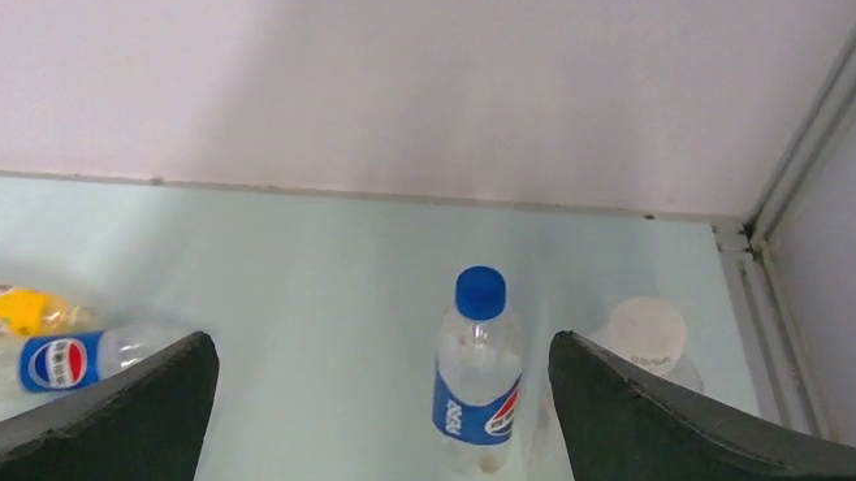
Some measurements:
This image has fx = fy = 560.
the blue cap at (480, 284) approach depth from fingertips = 12.8 centimetres
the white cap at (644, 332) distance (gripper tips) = 20.6 centimetres
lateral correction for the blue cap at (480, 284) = Right
